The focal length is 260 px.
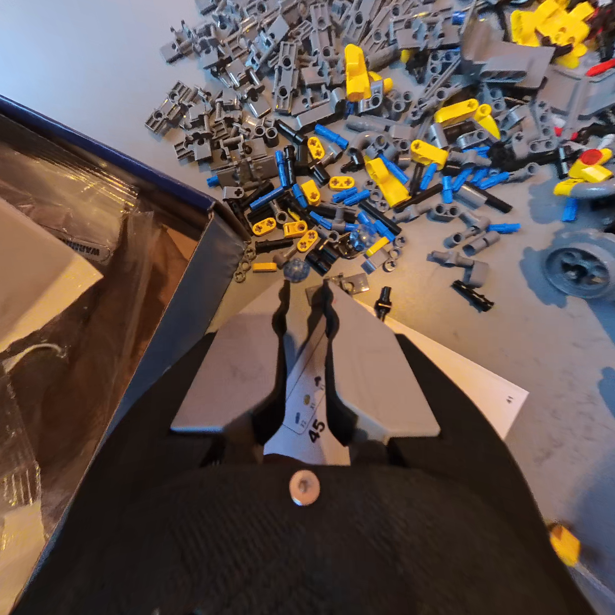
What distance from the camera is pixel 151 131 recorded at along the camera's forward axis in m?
0.17

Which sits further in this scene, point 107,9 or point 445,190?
point 107,9

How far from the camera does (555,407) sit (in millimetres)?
149

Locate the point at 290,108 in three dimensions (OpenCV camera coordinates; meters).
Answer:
(-0.011, -0.128, 0.166)

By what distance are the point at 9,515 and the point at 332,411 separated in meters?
0.14

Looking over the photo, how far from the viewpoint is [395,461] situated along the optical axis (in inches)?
2.42

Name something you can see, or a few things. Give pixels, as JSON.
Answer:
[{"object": "clear blue stud", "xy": [297, 271]}]

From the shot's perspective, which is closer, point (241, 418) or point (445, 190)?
point (241, 418)

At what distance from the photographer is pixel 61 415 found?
12.8cm

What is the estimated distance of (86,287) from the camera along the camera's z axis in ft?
0.29

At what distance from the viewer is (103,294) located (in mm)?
147

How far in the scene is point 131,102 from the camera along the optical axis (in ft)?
0.59

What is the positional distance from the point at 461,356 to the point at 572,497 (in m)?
0.10

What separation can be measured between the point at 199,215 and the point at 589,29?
0.25 metres

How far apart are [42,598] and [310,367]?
12.7cm

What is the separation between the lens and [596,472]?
145 millimetres

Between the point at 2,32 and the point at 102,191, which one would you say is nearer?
the point at 102,191

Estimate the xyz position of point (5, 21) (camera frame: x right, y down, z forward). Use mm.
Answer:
(-222, -211, 190)
